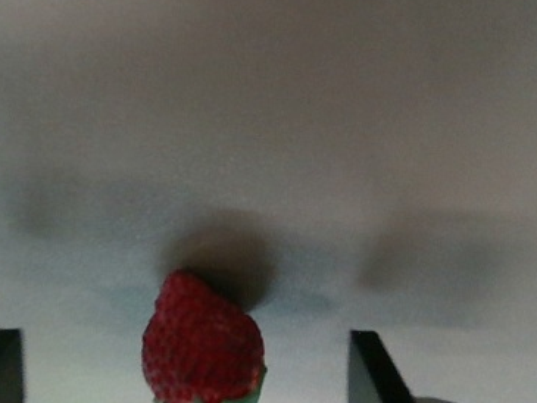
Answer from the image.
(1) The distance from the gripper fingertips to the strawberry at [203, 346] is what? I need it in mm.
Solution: 33 millimeters from the fingertips.
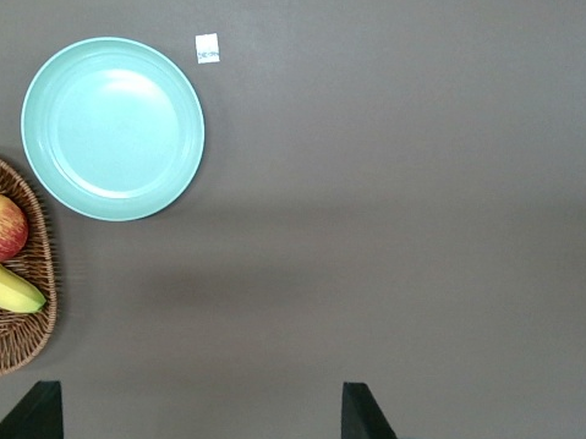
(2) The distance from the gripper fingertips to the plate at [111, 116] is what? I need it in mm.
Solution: 422 millimeters from the fingertips.
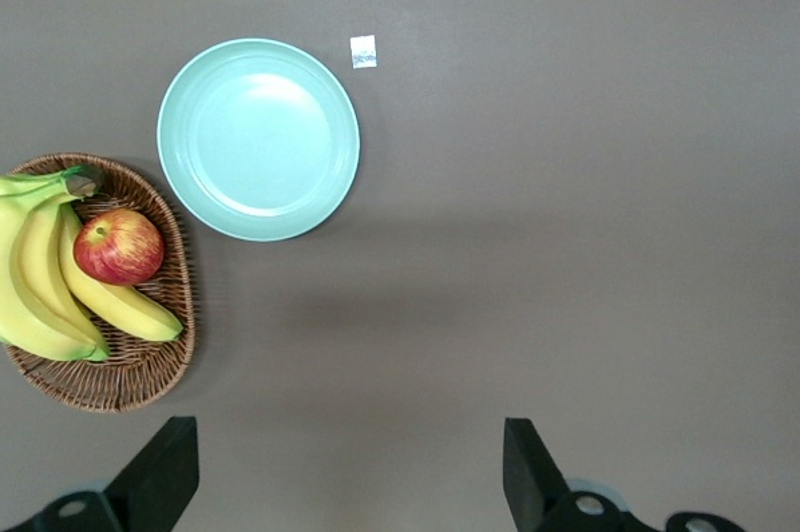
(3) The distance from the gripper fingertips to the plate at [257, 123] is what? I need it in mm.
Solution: 416 millimeters from the fingertips.
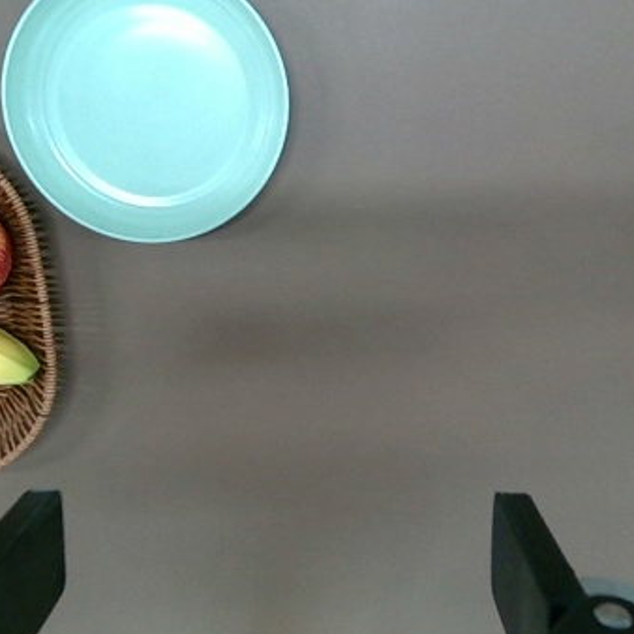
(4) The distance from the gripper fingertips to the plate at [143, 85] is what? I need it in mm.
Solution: 410 millimeters from the fingertips.
